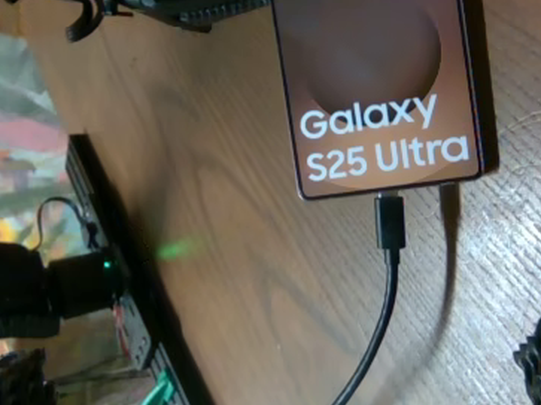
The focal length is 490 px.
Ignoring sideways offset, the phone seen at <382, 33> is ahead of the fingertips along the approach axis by 13.9 cm.
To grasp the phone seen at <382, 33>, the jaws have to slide right.
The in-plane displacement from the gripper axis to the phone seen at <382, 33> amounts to 4.7 cm to the right and 5.0 cm up.
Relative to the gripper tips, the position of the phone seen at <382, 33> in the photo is higher.
